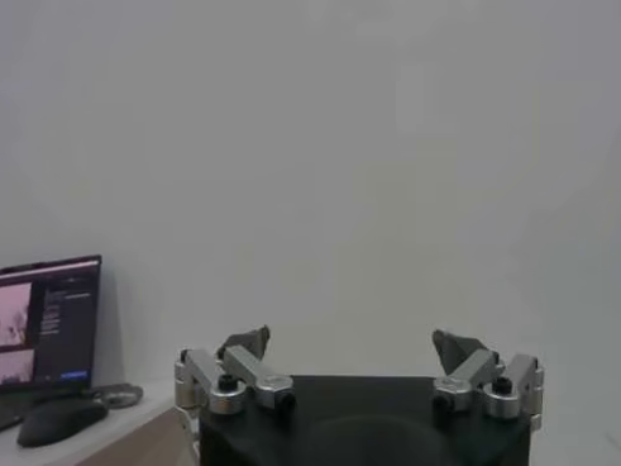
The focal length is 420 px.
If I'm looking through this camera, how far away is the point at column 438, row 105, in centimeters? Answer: 69.2
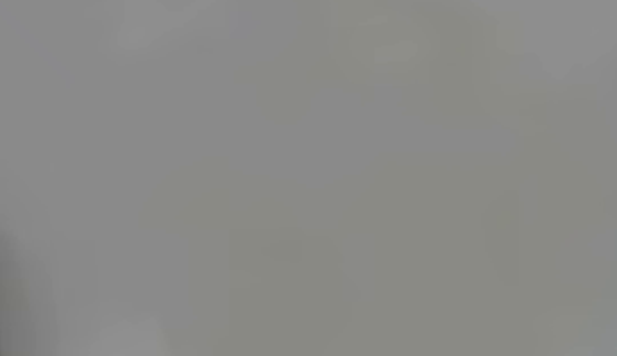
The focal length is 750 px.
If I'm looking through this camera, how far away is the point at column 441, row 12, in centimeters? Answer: 71.4
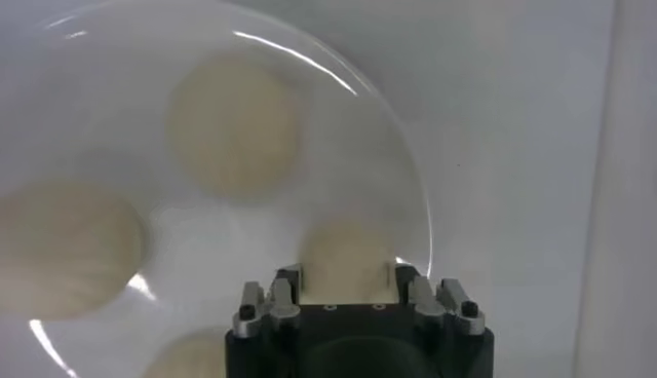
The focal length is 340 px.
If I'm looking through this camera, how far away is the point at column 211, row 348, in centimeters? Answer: 23.3
